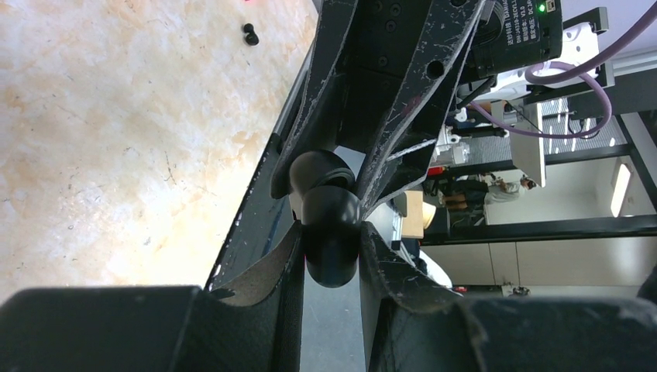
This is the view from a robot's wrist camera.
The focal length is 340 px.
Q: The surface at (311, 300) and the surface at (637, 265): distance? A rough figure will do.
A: 481 cm
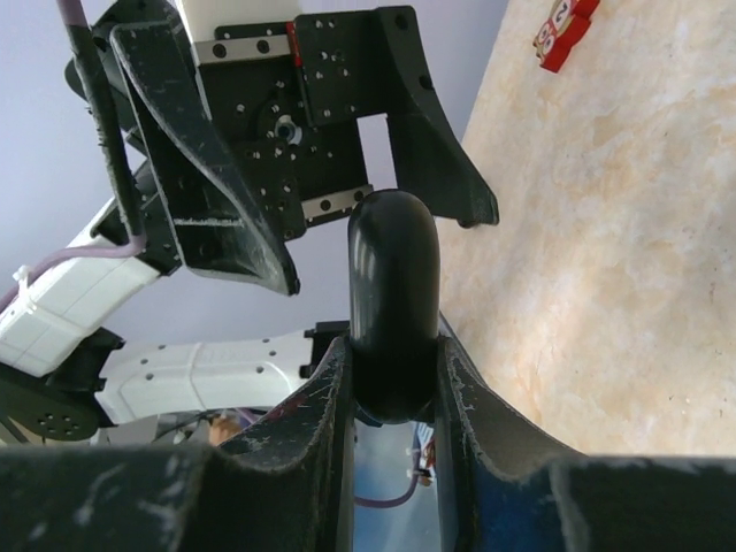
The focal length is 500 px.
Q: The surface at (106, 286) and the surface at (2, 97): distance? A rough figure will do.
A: 44 cm
